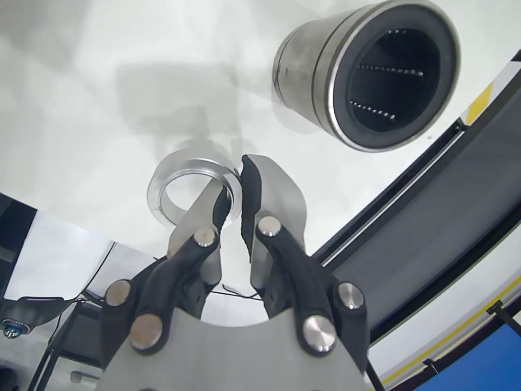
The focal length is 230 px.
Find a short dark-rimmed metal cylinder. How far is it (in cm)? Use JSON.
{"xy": [375, 73], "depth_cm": 10.9}
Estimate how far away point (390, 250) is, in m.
0.521
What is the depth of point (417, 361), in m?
1.679
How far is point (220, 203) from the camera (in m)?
0.112
